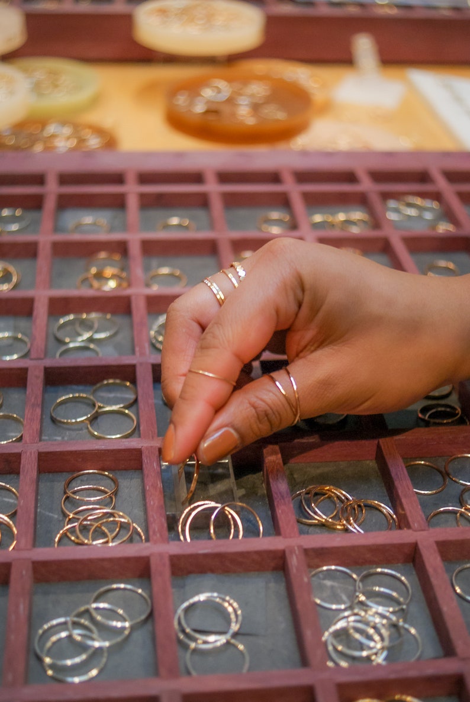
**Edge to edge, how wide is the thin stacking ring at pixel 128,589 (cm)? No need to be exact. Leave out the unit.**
2

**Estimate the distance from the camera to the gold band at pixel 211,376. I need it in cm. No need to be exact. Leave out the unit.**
39

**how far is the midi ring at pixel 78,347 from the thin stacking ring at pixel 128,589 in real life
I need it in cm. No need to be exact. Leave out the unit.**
13

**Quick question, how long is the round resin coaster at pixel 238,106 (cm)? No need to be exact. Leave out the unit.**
9

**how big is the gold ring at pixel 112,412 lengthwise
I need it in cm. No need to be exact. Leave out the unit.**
2

